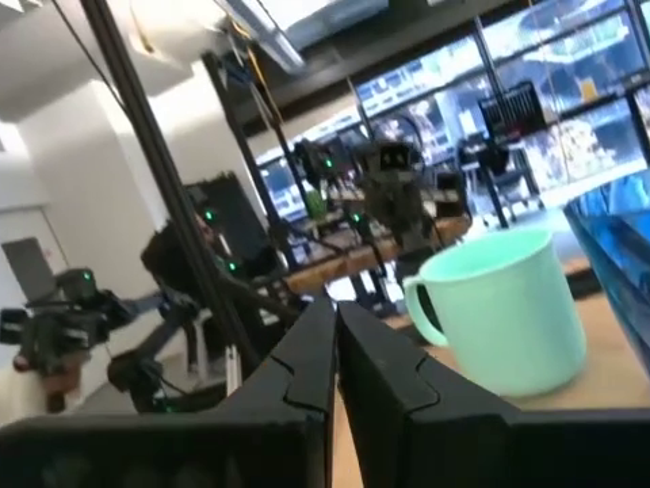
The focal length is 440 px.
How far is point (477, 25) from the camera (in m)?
4.19
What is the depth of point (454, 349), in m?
0.28
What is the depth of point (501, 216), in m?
4.46
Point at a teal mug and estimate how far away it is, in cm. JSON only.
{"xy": [496, 285], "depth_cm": 24.7}
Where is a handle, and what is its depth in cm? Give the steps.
Position in the image: (420, 320)
Endpoints: (409, 279), (435, 344)
Apparent size = √((435 - 409)² + (344 - 279)²) = 70 px
True size ≈ 5.6 cm
Distance from the camera = focal length × true size / apparent size = 440 × 5.6 / 70 = 35.2 cm
